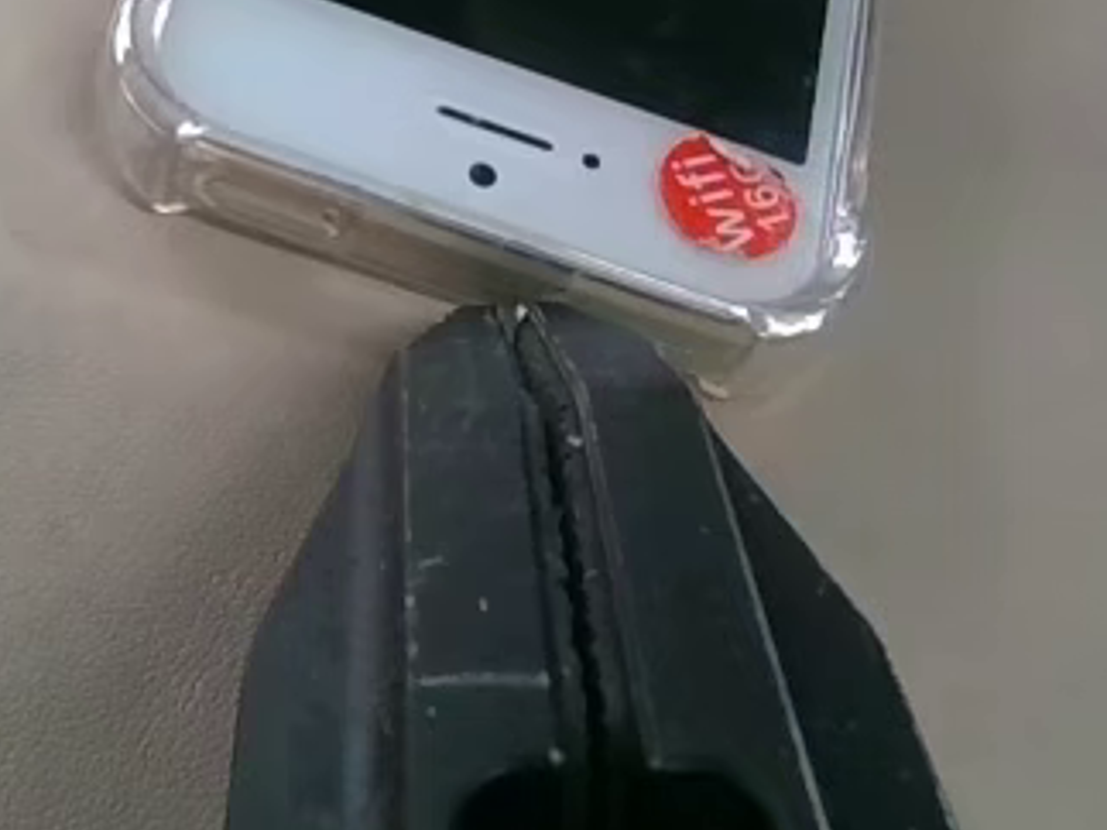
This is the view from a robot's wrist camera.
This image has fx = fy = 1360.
Q1. How wide must the gripper open to fit around the small red round sticker (metres)? Number only.
A1. 0.01

Q2. Please report the distance between the lens and the small red round sticker. Measure in metres. Number only.
A2. 0.11

